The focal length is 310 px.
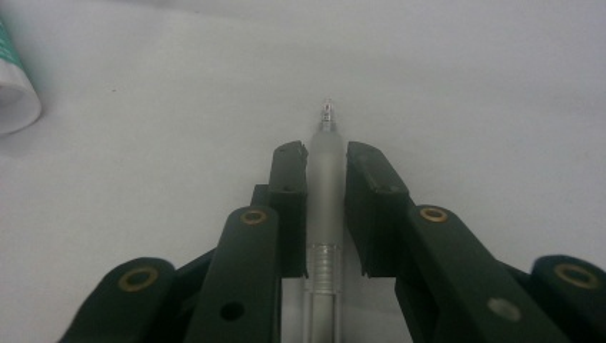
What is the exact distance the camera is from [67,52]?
0.448 feet

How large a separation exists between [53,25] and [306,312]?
16.8 cm

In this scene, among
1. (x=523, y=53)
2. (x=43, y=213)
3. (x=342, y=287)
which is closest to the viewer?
(x=342, y=287)

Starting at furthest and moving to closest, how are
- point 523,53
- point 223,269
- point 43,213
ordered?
point 523,53
point 43,213
point 223,269

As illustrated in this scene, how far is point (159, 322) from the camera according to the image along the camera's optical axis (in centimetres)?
5.1

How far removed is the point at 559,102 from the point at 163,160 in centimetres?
15.8

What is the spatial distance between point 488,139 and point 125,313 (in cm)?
12.6

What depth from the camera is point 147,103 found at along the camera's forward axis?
126 mm

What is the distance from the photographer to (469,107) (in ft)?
0.405

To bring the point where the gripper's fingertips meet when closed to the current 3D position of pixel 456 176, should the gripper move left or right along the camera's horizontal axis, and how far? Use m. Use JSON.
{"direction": "right", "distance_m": 0.047}

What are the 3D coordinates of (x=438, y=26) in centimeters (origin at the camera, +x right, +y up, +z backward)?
(6.1, 6.5, -13.9)

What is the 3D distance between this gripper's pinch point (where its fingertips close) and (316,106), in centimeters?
3.5

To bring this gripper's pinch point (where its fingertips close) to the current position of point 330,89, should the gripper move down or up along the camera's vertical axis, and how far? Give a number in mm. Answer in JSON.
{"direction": "up", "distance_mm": 40}

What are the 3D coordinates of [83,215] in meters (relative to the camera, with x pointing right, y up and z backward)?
(-0.077, -0.016, -0.109)

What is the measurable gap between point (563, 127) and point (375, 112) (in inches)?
2.88

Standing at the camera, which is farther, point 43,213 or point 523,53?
point 523,53

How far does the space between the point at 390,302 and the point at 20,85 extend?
150 mm

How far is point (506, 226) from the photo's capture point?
106 millimetres

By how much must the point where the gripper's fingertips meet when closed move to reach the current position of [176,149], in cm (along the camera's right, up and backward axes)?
(-5.7, 1.5, -0.6)

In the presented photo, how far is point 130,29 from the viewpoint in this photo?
14.1 cm

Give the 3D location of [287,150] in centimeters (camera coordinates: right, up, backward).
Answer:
(-0.5, 0.6, -9.7)

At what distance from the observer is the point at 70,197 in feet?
0.366

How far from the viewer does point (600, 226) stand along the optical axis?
10.6 cm

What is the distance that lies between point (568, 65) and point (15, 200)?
224mm

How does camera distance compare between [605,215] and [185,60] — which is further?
[185,60]

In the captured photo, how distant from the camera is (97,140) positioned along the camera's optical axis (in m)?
0.120

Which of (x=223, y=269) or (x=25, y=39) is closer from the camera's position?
(x=223, y=269)
